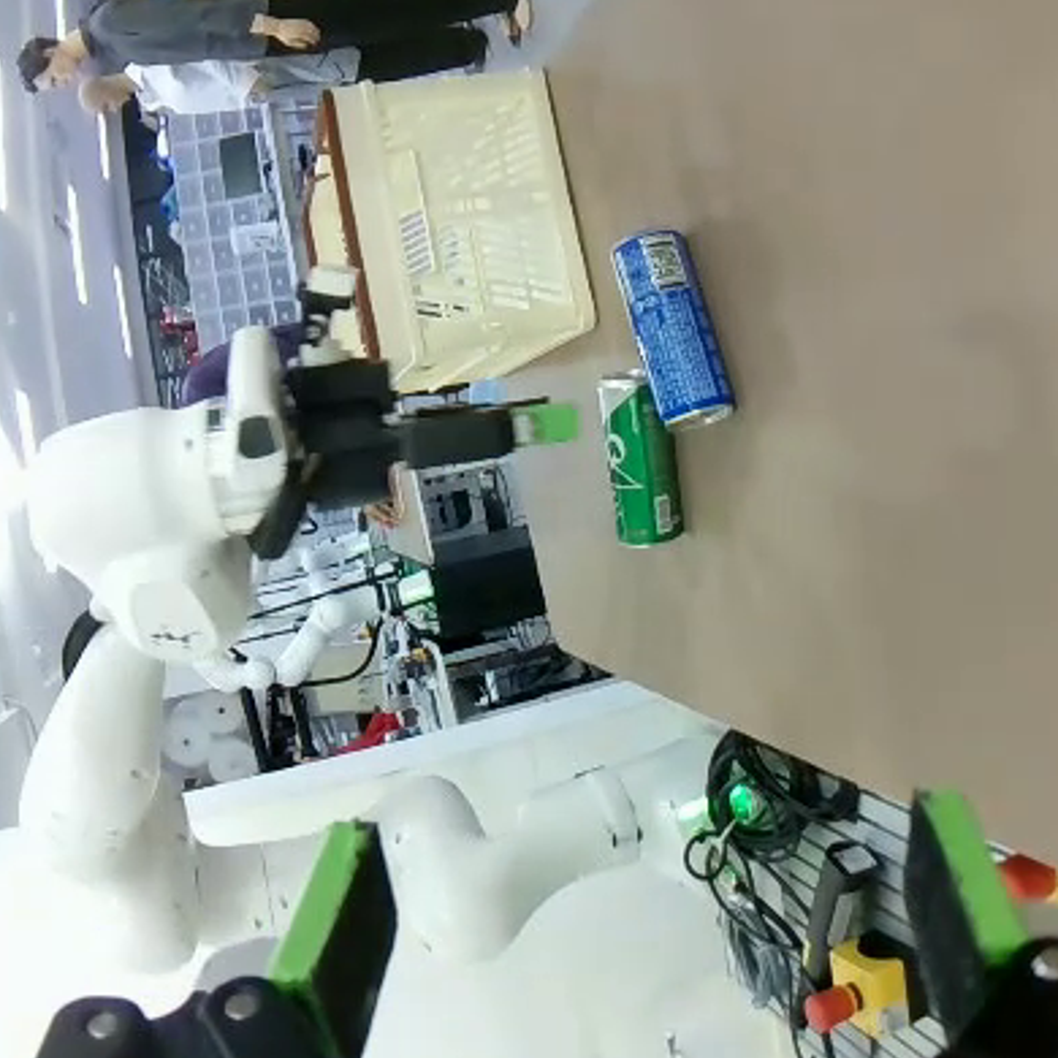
depth at the green can at [622, 394] (cm) = 72
depth at the blue can at [655, 264] (cm) = 63
the blue can at [655, 264] span across (cm) = 5
the green can at [622, 394] grasp width (cm) = 5
true length of the blue can at [655, 264] (cm) = 13
